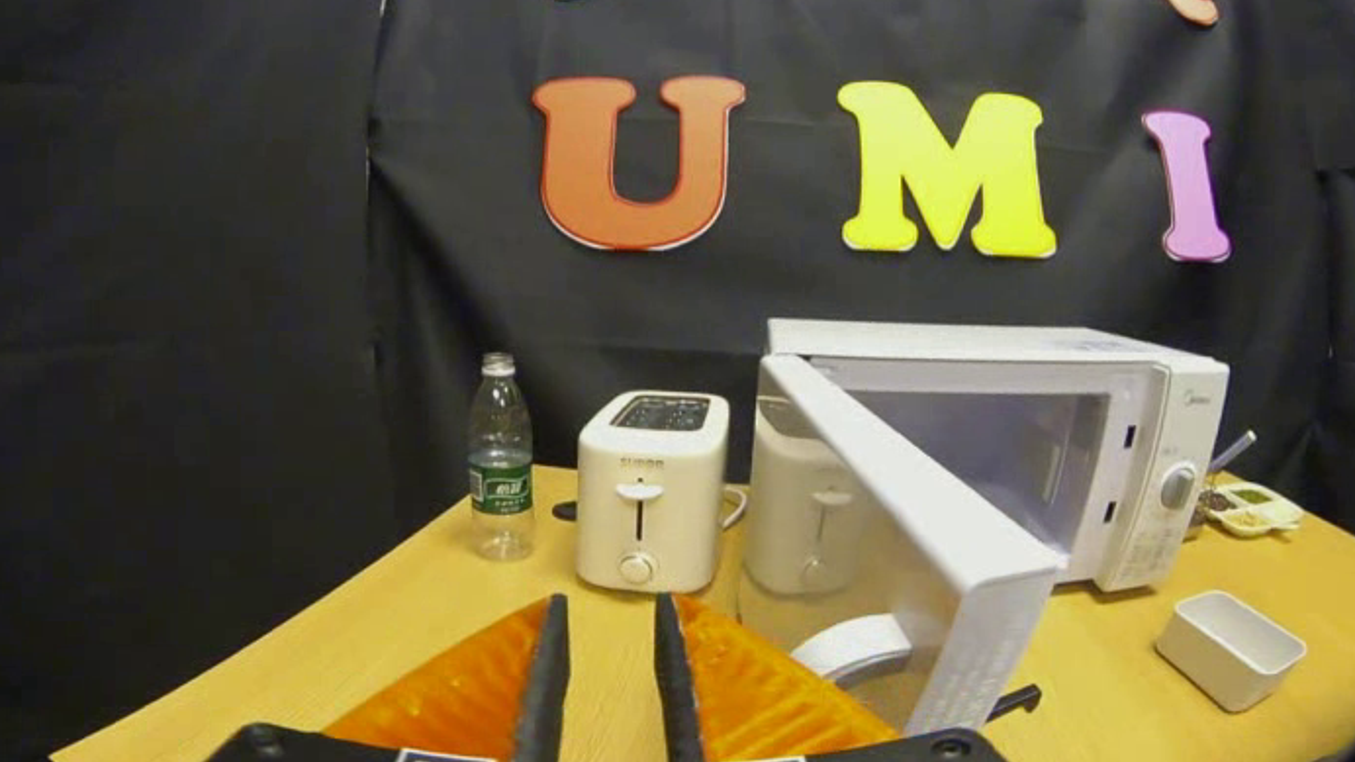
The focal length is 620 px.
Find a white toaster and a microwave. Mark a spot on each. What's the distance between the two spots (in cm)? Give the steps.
White toaster: pixel (653, 439), depth ≈ 48.9 cm
Microwave: pixel (1070, 435), depth ≈ 44.8 cm
Difference across the image ≈ 36.7 cm
Depth difference = 48.9 − 44.8 = 4.1 cm
Total distance = √(difference across the image² + depth difference²) = √(36.7² + 4.1²) = 36.9 cm
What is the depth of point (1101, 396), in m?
0.402
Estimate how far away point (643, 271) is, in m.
0.862
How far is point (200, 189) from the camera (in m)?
0.589
